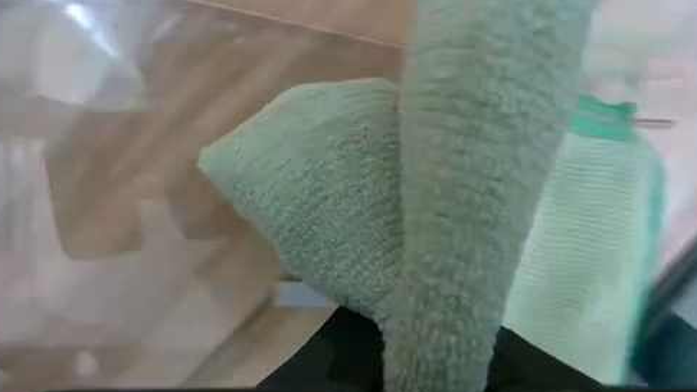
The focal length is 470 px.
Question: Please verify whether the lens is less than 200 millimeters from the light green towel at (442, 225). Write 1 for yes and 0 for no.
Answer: 1

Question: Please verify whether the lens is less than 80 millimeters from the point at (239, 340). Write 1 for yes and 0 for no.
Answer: 0

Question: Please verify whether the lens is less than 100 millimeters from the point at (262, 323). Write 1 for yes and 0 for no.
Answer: 0

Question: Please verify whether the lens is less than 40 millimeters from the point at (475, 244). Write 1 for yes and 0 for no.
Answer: 0

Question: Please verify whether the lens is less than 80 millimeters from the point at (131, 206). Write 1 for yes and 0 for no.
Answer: 0

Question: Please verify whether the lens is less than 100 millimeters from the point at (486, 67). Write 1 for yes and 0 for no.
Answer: 1

